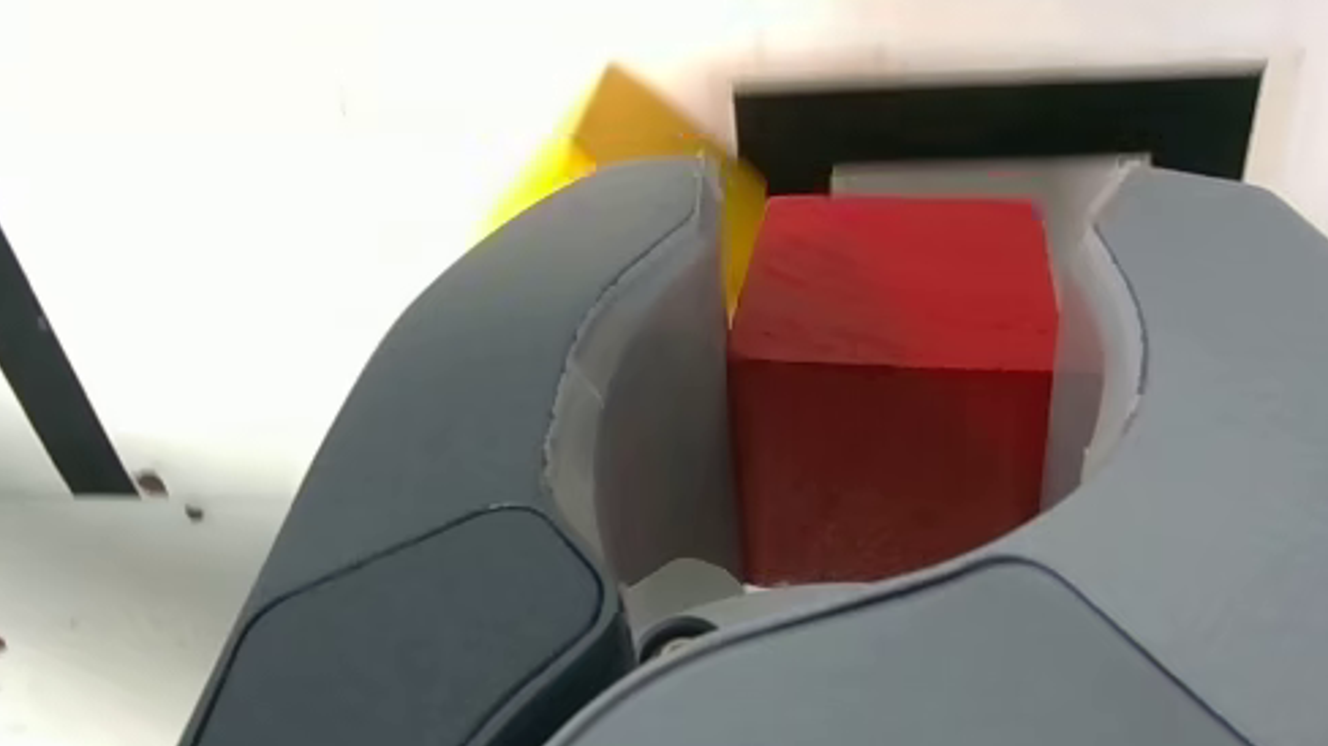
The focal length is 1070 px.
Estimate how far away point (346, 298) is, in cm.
24.2
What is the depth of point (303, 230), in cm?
23.3
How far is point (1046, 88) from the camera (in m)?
0.199
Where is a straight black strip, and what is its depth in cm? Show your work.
Pixel: (1176, 121)
Opposite edges: (739, 140), (1250, 123)
Apparent span = √((1250 - 739)² + (140 - 123)²) = 511 px
Real span ≈ 9.7 cm
Distance = focal length × real span / apparent span = 1070 × 9.7 / 511 = 20.3 cm
